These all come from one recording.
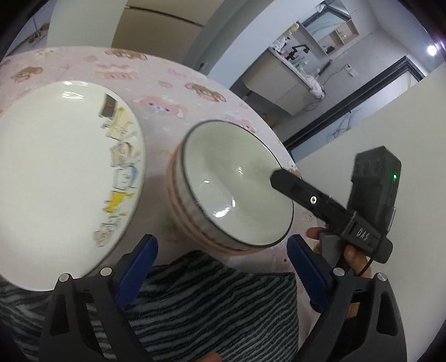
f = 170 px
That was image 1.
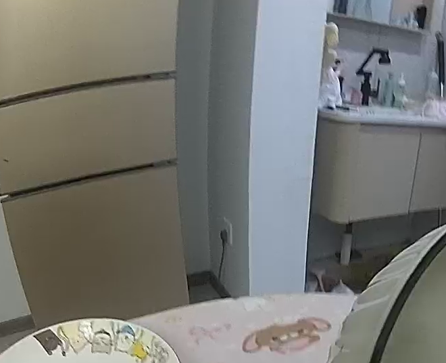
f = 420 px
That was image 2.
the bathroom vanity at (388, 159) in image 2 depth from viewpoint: 153.2cm
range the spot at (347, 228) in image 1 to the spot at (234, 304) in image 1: 12.4cm
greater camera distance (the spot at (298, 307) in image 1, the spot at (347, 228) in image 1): the spot at (298, 307) in image 1
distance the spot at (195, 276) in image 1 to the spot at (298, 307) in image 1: 22.3cm
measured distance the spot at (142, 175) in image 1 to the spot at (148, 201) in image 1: 5.3cm
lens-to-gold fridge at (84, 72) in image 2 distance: 104.3cm
